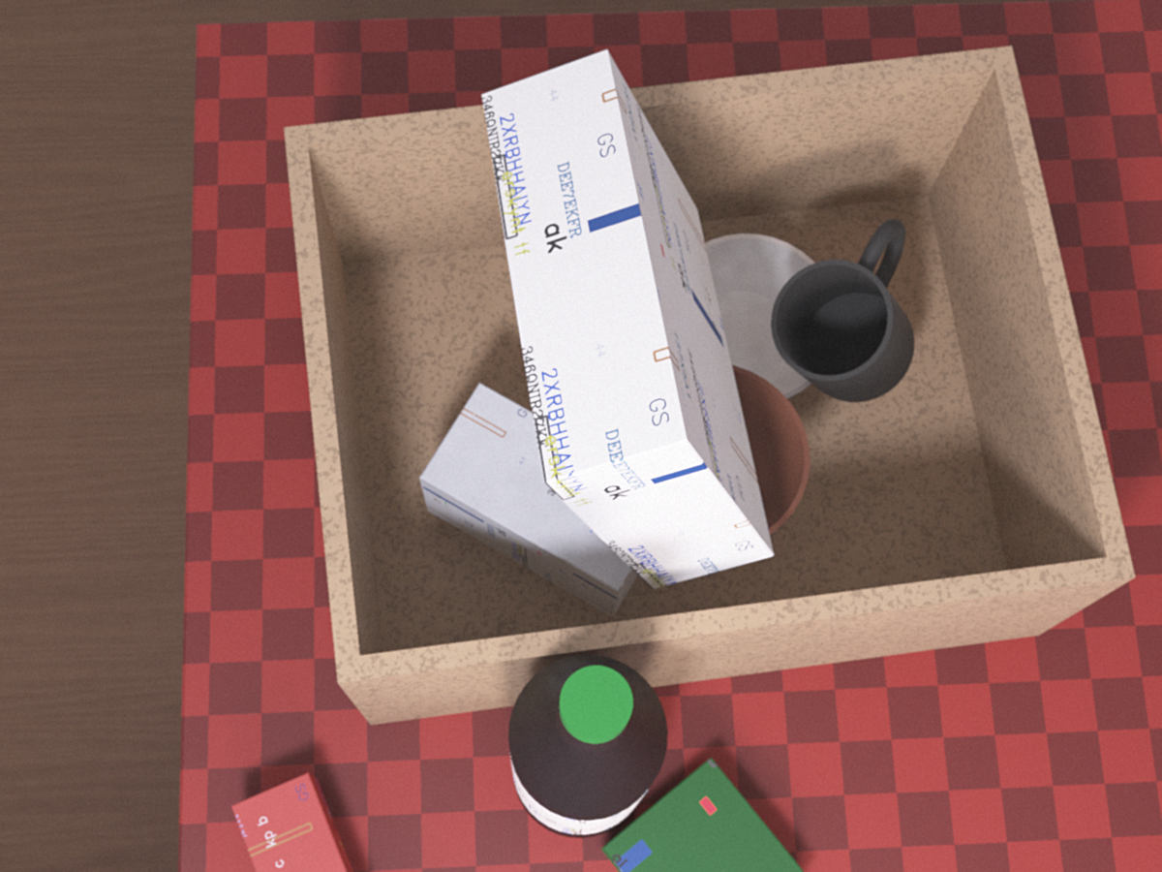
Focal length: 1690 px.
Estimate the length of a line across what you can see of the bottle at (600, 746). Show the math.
True size ≈ 7.4 cm
Opposite edges: (509, 746), (666, 746)
Apparent size = 666 − 509 = 157 px
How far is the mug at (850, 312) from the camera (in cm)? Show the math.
True size ≈ 7.3 cm
Opposite edges: (771, 319), (901, 308)
Apparent size = √((901 − 771)² + (319 − 308)²) = 130 px
Distance from the camera = focal length × true size / apparent size = 1690 × 7.3 / 130 = 94.9 cm
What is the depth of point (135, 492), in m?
1.818
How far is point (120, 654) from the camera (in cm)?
176.9
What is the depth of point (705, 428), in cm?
77.6
